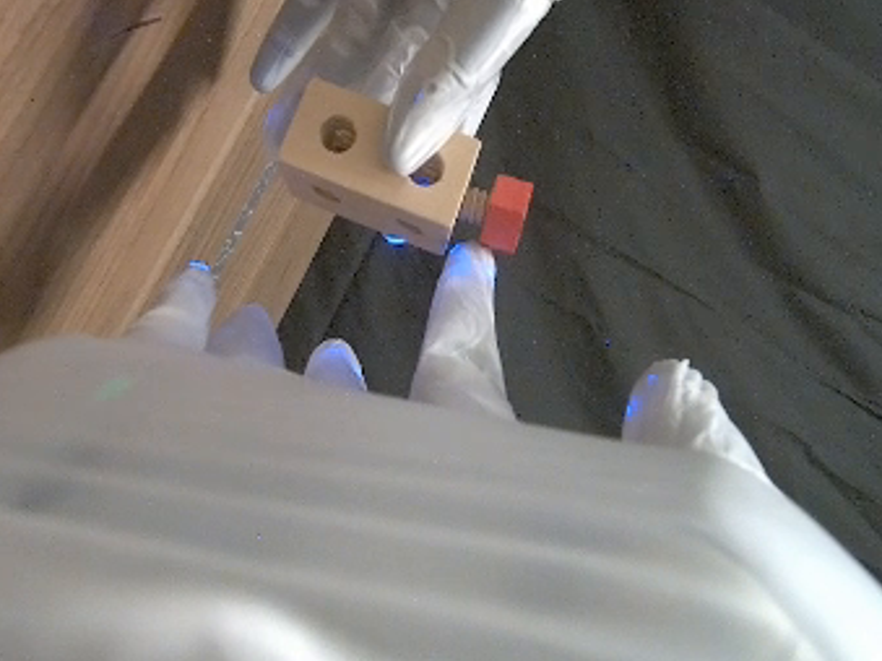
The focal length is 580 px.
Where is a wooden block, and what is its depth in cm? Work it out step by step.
Pixel: (339, 175)
Opposite edges: (290, 132), (463, 199)
Apparent size = √((463 − 290)² + (199 − 132)²) = 186 px
Physical size ≈ 5.9 cm
Depth = focal length × physical size ÷ apparent size = 580 × 5.9 ÷ 186 = 18.4 cm
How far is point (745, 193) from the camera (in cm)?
73.0
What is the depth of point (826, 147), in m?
0.748
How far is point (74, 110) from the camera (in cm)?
21.2
